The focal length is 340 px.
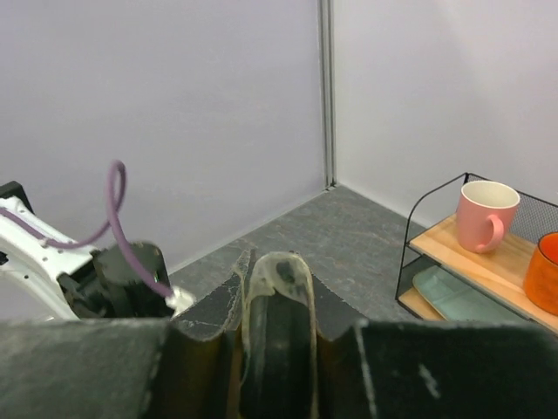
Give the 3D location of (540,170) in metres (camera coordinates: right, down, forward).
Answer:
(0.506, -0.076, 0.647)

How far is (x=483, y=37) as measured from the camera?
0.639m

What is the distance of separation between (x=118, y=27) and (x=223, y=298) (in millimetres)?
731

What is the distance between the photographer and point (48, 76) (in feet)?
2.027

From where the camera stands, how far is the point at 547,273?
1.462 feet

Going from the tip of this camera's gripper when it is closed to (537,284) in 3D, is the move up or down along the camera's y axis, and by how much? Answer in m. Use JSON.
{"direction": "down", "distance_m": 0.081}

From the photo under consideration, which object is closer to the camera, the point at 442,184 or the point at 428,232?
the point at 428,232

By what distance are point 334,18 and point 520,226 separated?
678 millimetres

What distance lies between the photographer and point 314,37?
914 mm

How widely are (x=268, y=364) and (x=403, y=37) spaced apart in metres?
0.863

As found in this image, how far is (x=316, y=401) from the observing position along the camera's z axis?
0.213ft

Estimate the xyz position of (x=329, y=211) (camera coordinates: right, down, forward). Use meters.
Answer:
(0.153, 0.003, 1.010)

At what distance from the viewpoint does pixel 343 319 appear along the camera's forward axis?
3.06 inches

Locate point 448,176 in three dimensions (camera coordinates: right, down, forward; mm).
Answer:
(410, -81, 813)

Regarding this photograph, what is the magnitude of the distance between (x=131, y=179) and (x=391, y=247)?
2.128 ft

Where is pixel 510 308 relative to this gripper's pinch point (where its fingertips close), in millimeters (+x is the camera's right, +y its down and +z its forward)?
(345, 124, 348)

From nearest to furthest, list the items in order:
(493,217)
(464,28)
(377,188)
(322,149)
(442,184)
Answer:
(493,217)
(464,28)
(442,184)
(377,188)
(322,149)

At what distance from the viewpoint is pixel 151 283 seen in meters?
0.277

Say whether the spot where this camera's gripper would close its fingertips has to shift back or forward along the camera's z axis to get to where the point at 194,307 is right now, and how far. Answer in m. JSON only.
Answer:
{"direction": "back", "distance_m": 0.061}

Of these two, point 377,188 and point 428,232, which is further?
point 377,188

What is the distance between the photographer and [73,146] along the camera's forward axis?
68.8 centimetres

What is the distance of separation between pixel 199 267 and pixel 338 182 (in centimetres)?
55.7

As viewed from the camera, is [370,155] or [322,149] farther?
[322,149]

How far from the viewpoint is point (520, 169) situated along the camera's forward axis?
0.675 metres

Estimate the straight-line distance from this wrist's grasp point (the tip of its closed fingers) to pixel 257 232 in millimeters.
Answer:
823

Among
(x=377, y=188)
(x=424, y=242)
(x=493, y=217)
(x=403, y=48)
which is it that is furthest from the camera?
(x=377, y=188)

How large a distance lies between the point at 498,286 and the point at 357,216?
19.14 inches
